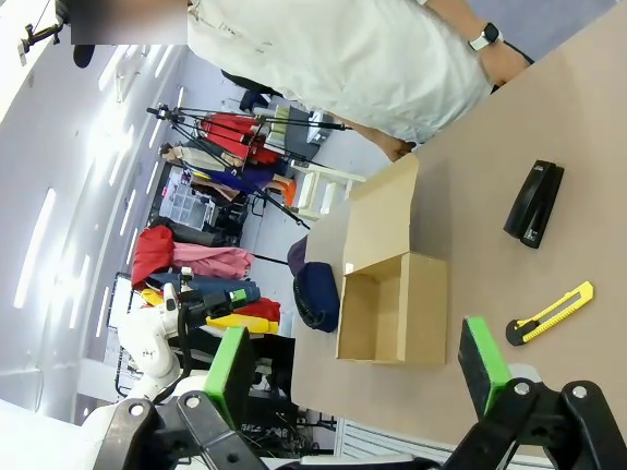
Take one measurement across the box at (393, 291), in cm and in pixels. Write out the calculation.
Actual size ≈ 40.3 cm
Edge pixels: (390, 363), (401, 159)
Size in the image = √((401 − 390)² + (363 − 159)²) = 204 px
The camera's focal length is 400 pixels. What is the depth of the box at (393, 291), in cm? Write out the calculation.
Distance = focal length × actual size / size in the image = 400 × 40.3 / 204 = 79.0 cm
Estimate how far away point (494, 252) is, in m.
0.583
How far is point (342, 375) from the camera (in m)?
0.901
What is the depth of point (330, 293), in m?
1.046
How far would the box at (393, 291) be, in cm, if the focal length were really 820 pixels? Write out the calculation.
Distance = focal length × actual size / size in the image = 820 × 40.3 / 204 = 162.0 cm
